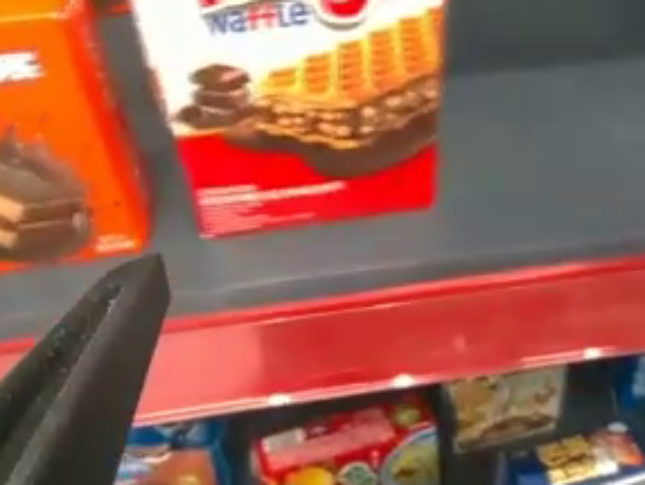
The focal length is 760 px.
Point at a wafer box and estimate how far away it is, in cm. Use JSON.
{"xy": [287, 1], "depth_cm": 22.8}
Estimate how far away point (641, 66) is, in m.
0.389
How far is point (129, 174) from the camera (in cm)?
27.1
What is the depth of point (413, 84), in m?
0.261
